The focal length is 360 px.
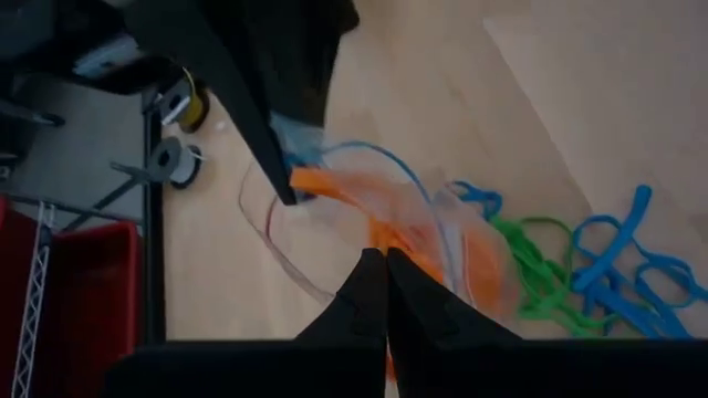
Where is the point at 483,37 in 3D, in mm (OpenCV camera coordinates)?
(118, -152, 328)

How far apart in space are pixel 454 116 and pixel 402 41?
0.113 metres

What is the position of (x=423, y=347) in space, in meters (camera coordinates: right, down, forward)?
(0.012, 0.027, 0.066)

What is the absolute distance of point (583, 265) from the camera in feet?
0.795

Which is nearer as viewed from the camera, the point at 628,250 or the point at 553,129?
the point at 628,250

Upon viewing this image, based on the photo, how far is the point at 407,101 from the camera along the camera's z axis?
13.83 inches

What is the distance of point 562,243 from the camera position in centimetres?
25.3

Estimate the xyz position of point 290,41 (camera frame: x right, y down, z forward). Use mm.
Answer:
(-21, -51, 114)

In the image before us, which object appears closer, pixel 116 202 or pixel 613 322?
pixel 613 322

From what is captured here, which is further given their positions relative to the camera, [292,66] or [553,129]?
[553,129]

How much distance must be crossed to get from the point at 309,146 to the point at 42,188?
3.296 metres

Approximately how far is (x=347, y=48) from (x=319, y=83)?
0.311m

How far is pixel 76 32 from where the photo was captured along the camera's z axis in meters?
0.140

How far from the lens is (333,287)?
1.109ft

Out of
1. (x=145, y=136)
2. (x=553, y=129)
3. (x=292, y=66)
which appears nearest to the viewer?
(x=292, y=66)

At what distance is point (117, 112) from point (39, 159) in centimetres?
103.0

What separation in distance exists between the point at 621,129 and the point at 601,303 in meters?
0.124

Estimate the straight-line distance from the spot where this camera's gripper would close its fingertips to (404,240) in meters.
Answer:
0.011

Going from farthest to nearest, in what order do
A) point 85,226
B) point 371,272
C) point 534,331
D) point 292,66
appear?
point 85,226, point 534,331, point 292,66, point 371,272

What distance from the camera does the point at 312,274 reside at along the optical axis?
1.161 ft

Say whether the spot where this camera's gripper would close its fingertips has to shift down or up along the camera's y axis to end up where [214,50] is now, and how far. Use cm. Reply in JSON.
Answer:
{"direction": "up", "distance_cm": 6.9}

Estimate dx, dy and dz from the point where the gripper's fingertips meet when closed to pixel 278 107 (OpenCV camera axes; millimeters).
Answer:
(-36, -50, 9)

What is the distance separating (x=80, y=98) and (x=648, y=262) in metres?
3.419

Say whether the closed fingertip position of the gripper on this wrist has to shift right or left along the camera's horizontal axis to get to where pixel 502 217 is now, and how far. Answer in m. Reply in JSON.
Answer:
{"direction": "right", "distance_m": 0.104}

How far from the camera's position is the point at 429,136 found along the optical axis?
32.9 centimetres

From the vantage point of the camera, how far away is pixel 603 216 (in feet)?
0.802

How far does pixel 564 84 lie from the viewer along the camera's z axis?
28.1 centimetres
